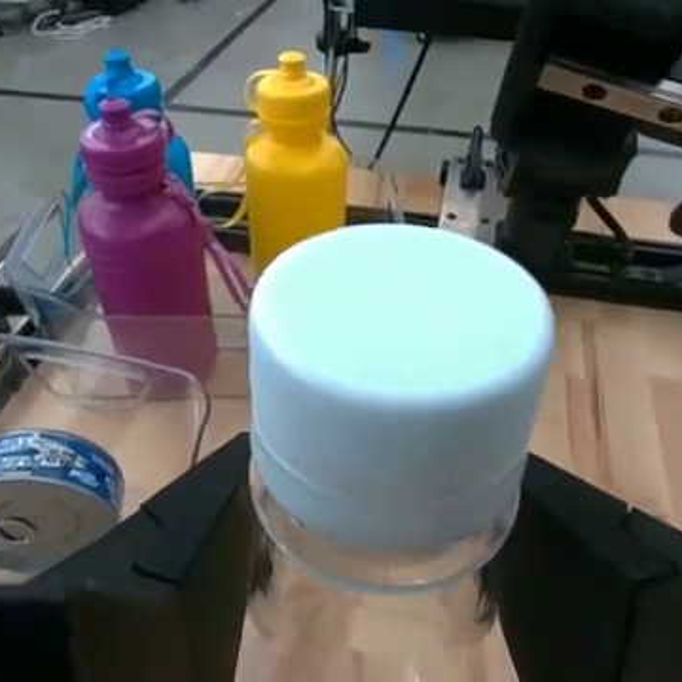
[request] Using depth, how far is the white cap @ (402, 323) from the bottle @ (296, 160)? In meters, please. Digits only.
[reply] 0.359
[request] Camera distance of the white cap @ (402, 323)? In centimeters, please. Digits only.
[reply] 6.6
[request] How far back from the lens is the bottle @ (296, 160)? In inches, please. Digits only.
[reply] 15.9
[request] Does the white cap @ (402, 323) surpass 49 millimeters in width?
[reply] Nope.
